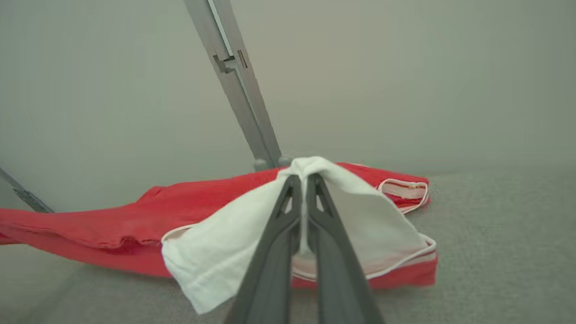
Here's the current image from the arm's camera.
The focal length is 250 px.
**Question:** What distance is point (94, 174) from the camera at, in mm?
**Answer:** From the viewpoint of this photo, point (94, 174) is 770 millimetres away.

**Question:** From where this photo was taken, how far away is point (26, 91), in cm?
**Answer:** The camera is separated from point (26, 91) by 61.4 centimetres.

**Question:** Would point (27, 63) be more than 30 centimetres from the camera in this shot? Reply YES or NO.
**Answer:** YES

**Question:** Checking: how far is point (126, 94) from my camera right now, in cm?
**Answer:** Point (126, 94) sits 57.7 centimetres from the camera.

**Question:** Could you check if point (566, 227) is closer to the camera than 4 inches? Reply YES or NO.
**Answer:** NO

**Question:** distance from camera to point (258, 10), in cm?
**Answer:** Looking through the camera, point (258, 10) is about 43.3 centimetres away.

